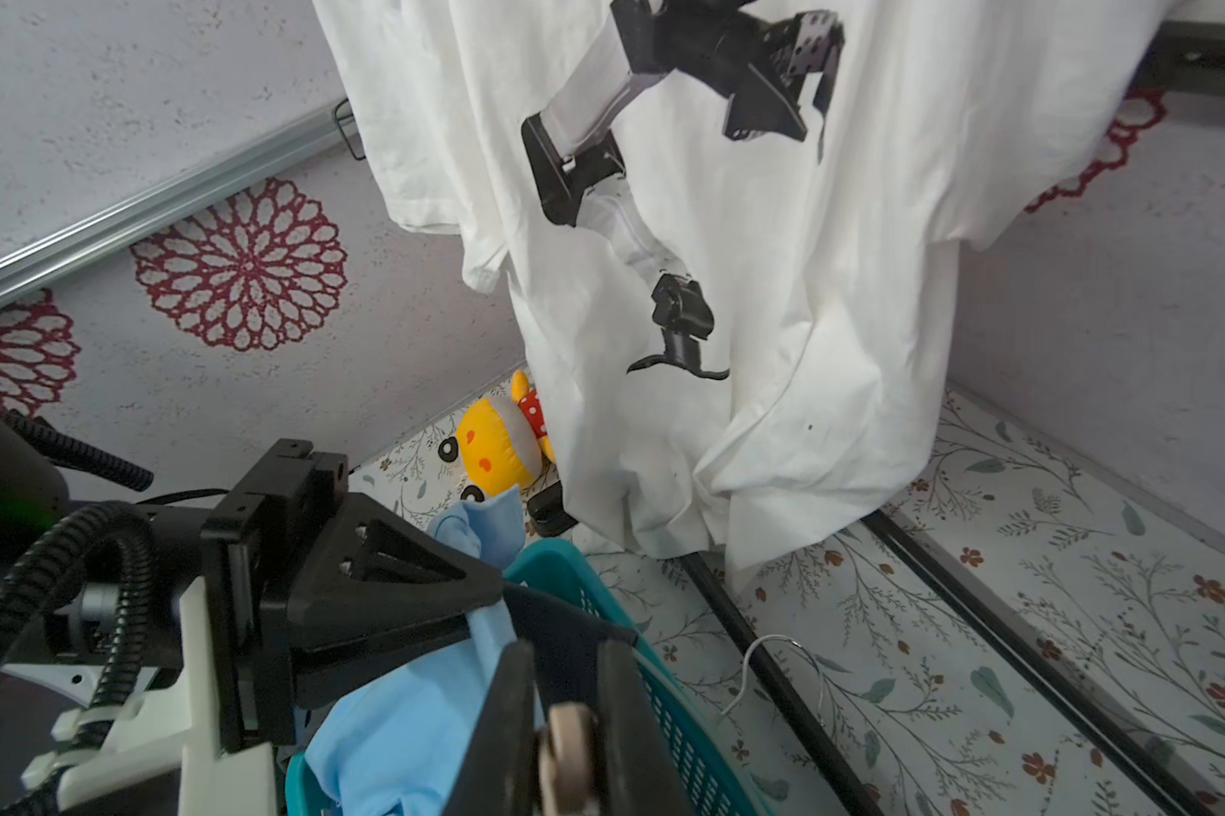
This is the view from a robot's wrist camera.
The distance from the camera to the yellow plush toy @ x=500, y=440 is 57.0cm.
